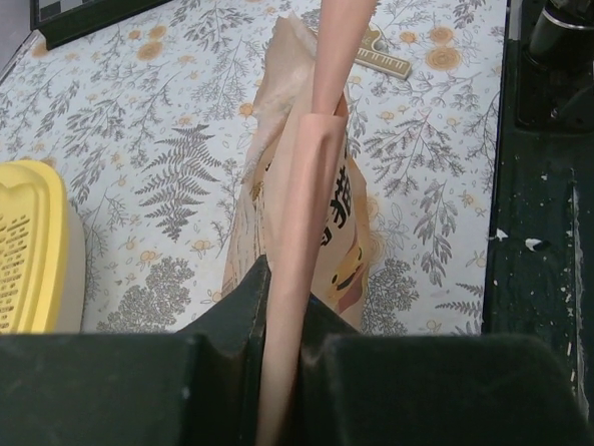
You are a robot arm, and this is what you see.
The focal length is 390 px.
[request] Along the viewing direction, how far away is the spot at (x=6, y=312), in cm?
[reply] It's about 29.4 cm away.
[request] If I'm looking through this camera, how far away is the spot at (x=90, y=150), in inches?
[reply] 19.2 in, roughly.
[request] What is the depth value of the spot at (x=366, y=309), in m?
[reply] That's 0.347 m.
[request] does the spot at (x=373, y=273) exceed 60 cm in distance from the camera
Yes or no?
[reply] no
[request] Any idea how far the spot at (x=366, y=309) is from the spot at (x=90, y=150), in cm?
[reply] approx 39.2 cm
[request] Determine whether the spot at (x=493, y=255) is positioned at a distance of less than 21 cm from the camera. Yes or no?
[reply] no
